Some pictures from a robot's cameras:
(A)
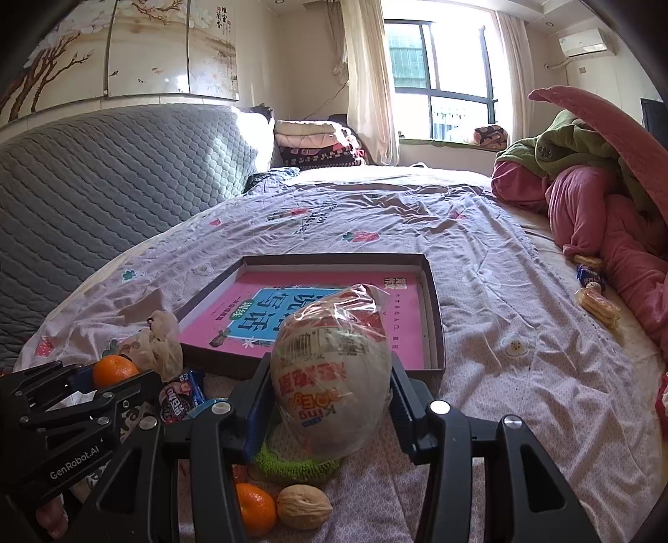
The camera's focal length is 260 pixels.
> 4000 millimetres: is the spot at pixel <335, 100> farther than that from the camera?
no
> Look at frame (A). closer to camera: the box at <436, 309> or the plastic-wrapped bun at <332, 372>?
the plastic-wrapped bun
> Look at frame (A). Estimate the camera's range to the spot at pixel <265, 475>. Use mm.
139 millimetres
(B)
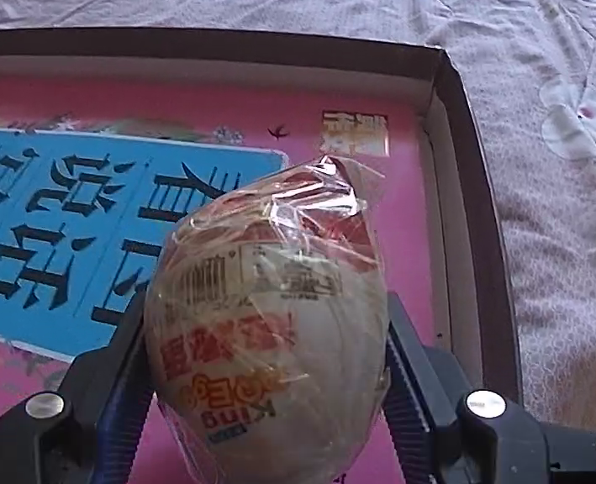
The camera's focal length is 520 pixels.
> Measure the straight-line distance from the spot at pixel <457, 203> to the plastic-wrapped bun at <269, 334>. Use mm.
126 millimetres
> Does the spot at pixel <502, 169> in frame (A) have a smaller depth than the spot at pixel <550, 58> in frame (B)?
no
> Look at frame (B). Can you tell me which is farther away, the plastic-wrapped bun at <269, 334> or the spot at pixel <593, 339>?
the spot at pixel <593, 339>
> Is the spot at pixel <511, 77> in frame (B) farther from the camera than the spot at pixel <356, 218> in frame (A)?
no
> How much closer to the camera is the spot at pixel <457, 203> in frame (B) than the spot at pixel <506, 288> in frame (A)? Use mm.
129 millimetres
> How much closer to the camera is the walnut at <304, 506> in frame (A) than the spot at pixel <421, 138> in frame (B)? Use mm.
116 millimetres
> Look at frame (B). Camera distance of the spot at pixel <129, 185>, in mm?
205 millimetres
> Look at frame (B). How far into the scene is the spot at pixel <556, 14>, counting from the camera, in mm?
341 millimetres
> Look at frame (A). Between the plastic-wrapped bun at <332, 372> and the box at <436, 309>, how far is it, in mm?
190 millimetres
